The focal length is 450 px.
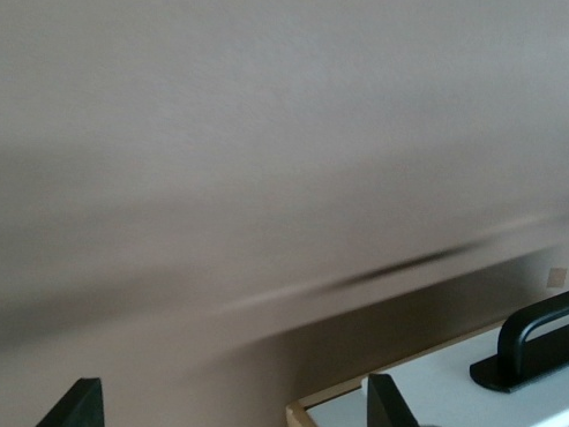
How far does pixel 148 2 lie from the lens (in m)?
0.290

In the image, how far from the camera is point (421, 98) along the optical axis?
39.6 cm

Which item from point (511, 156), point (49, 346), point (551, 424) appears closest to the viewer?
point (551, 424)

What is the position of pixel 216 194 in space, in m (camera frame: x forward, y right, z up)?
(0.337, -0.052, 0.014)

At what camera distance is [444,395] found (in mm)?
273

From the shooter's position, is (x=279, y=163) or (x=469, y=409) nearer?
(x=469, y=409)

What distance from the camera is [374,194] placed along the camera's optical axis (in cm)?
39.6

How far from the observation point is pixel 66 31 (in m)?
0.274

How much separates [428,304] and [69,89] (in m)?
0.371

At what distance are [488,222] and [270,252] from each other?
0.241m

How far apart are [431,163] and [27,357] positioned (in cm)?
36.4

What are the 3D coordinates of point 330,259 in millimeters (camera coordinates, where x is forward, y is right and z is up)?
(391, 40, -40)

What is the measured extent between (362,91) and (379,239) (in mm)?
131

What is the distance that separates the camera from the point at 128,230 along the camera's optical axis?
1.033 ft

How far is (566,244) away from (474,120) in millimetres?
209

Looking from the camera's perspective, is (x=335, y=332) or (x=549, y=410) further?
(x=335, y=332)

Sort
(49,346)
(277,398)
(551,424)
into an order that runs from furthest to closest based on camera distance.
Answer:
1. (277,398)
2. (49,346)
3. (551,424)

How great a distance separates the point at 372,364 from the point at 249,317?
145mm

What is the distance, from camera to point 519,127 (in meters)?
0.452

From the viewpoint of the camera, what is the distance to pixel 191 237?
0.335m

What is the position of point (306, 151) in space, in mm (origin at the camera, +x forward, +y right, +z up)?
(360, 17, 49)

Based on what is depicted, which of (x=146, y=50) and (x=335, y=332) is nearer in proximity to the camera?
(x=146, y=50)

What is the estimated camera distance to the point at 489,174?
1.474 ft
